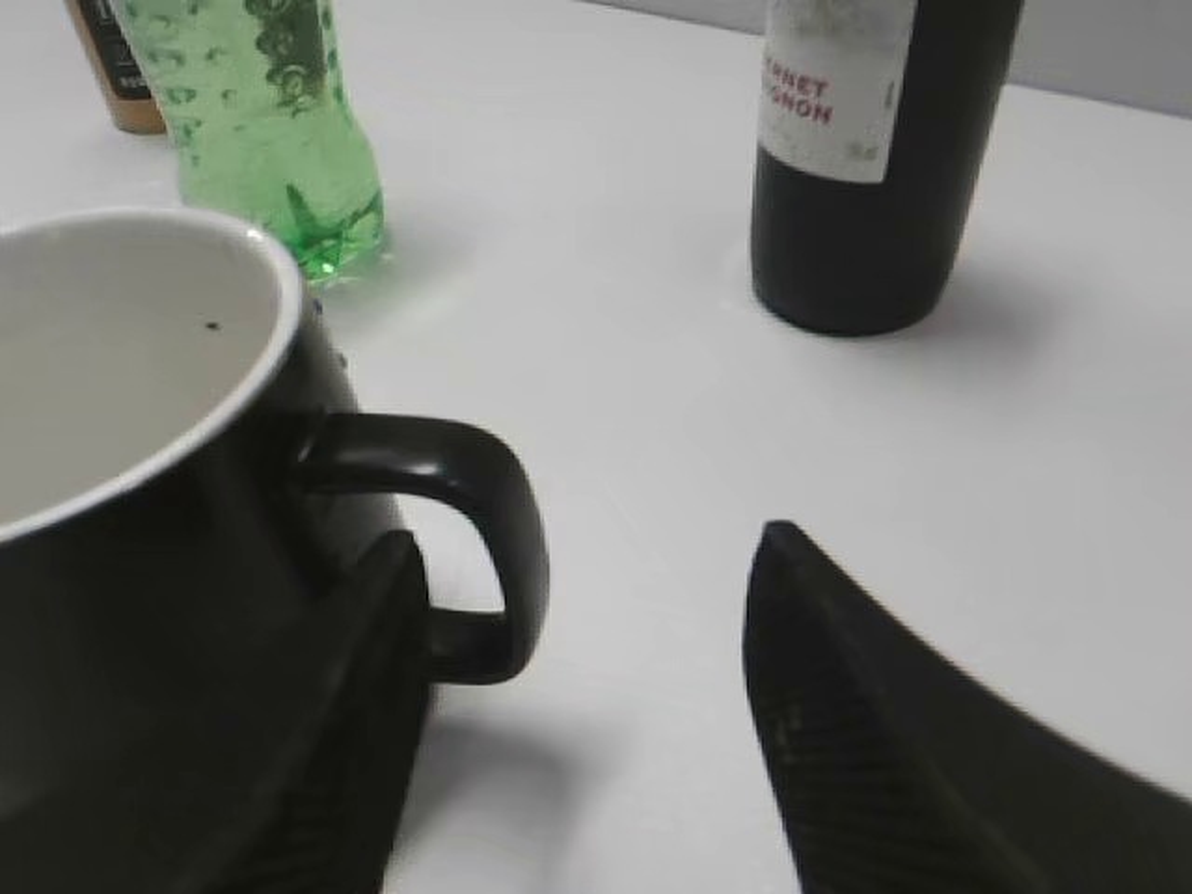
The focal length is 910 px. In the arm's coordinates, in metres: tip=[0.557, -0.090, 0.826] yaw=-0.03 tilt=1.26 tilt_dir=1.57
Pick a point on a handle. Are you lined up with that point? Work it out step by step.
Handle: pixel (496, 541)
Where the gripper would land if lowered straight down: (619, 808)
Error right in the picture ≈ -0.013 m
Error up in the picture ≈ 0.015 m
Picture right, in the arm's axes = (cos(yaw), sin(yaw)) = (cos(-0.03), sin(-0.03)) = (1.000, -0.030)
Picture up, in the arm's axes = (-sin(yaw), cos(yaw)) = (0.030, 1.000)
Move = error right × picture right + error up × picture up = -0.013 × (1.000, -0.030) + 0.015 × (0.030, 1.000) = (-0.013, 0.015) m
Goal = tip + move = (0.557, -0.090) + (-0.013, 0.015) = (0.544, -0.075) m
Length of the move = √((-0.013)² + 0.015²) = 0.01985 m
Lined up (within 0.02 m)? 0.01985 < 0.02, so yes
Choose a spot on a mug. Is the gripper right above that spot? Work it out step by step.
Mug: pixel (129, 617)
Where the gripper would land if lowered straight down: (619, 808)
Error right in the picture ≈ -0.054 m
Error up in the picture ≈ -0.008 m (measured parallel to the ground, though from here the point appears above the landing spot)
Picture right, in the arm's axes = (cos(yaw), sin(yaw)) = (cos(-0.03), sin(-0.03)) = (1.000, -0.030)
Picture up, in the arm's axes = (-sin(yaw), cos(yaw)) = (0.030, 1.000)
Move = error right × picture right + error up × picture up = -0.054 × (1.000, -0.030) + (-0.008) × (0.030, 1.000) = (-0.054, -0.006) m
Goal = tip + move = (0.557, -0.090) + (-0.054, -0.006) = (0.503, -0.096) m
Length of the move = √((-0.054)² + (-0.006)²) = 0.054 m
Lined up (within 0.02 m)? 0.054 ≥ 0.02, so no
